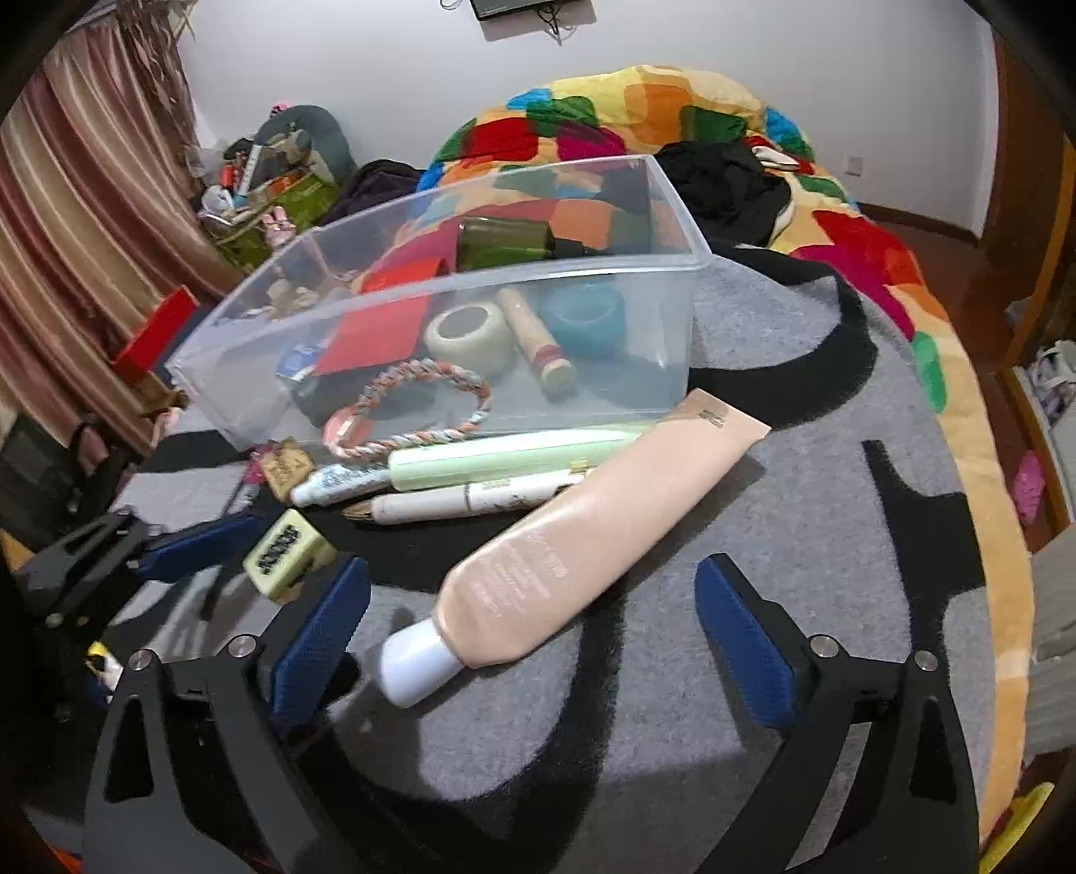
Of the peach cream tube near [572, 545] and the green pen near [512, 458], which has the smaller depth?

the peach cream tube

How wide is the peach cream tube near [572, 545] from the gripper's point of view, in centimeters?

3.2 centimeters

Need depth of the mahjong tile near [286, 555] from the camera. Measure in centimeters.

13.5 centimeters

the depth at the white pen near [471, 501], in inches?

5.5 inches

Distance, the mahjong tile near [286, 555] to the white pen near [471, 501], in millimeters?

76 millimeters

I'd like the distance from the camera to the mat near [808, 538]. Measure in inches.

4.5 inches

